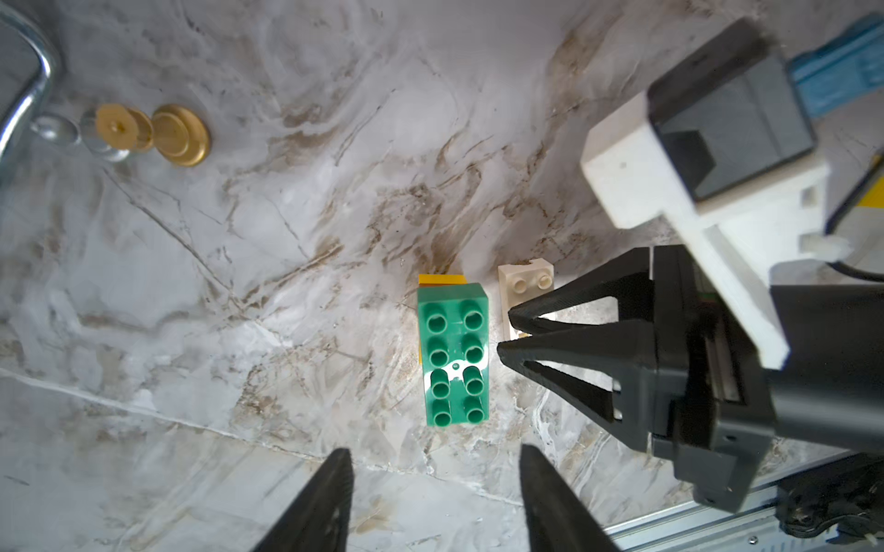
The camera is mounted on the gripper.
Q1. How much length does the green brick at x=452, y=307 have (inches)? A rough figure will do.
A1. 3 inches

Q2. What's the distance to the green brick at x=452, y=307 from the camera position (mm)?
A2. 143 millimetres

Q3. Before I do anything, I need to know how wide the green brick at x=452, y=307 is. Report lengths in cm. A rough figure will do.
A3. 3 centimetres

